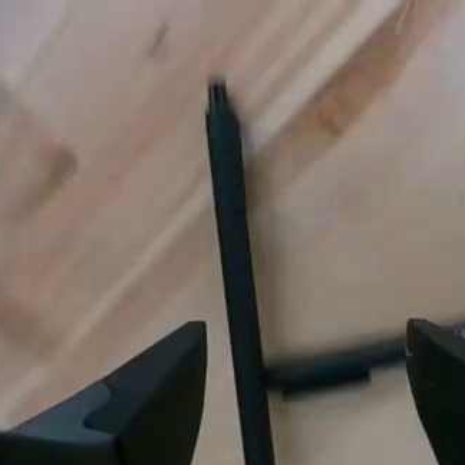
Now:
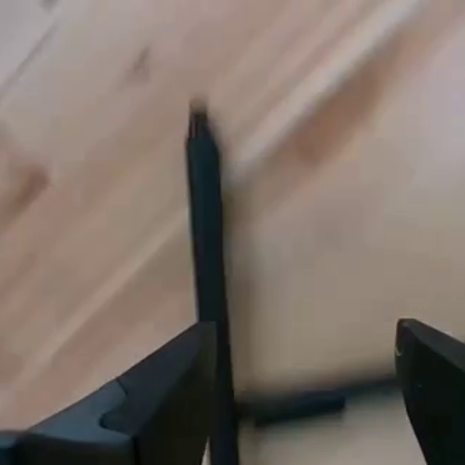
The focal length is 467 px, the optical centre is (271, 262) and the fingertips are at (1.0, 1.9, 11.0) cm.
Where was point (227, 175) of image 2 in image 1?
[249, 150]
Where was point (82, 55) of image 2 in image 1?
[100, 35]
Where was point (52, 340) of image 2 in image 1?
[90, 314]
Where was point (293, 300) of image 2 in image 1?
[319, 269]
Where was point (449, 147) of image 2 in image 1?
out of view
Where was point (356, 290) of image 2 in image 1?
[379, 260]
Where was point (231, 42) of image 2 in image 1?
[246, 14]
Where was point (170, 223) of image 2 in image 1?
[196, 196]
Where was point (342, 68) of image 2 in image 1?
[358, 38]
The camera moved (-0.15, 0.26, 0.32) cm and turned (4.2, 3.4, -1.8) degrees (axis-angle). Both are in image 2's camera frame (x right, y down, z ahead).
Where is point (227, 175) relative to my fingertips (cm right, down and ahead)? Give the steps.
In image 1: (249, 150)
Lens distortion: small
With the camera's turn undone = (249, 150) rotated by (-4.2, -3.4, 1.8) degrees = (225, 184)
Parallax in y = 184 - 175 = 9 px, too small to triangulate
Estimated depth: about 15.4 cm
Right of the camera = (x - centre x) * depth / focal length = (227 - 271) * 15.4 / 467 = -1.5 cm
Down from the camera = (y - centre y) * depth / focal length = (175 - 262) * 15.4 / 467 = -2.9 cm
Offset = (right, down, depth) - fingertips = (-1.5, -2.9, 15.4) - (1.0, 1.9, 11.0) = (-2.5, -4.8, 4.4) cm
Between the fingers? no
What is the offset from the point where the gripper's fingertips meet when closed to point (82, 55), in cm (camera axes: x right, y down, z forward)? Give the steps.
In image 1: (100, 35)
Lens distortion: small
With the camera's turn undone = (100, 35) rotated by (-4.2, -3.4, 1.8) degrees = (81, 66)
Parallax in y = 66 - 55 = 11 px
Pixels from centre = 66 - 262 = -196 px
Depth = (focal length * move down - pixels from centre * move ahead) / parallax = (467 * 0.26 - (-196) * 0.32) / 11 = (121.42 - (-62.72)) / 11 = 184.14 / 11 = 16.7 cm
Right of the camera = (x - centre x) * depth / focal length = (82 - 271) * 16.7 / 467 = -6.8 cm
Down from the camera = (y - centre y) * depth / focal length = (55 - 262) * 16.7 / 467 = -7.4 cm
Offset = (right, down, depth) - fingertips = (-6.8, -7.4, 16.7) - (1.0, 1.9, 11.0) = (-7.8, -9.3, 5.7) cm
Between the fingers? no
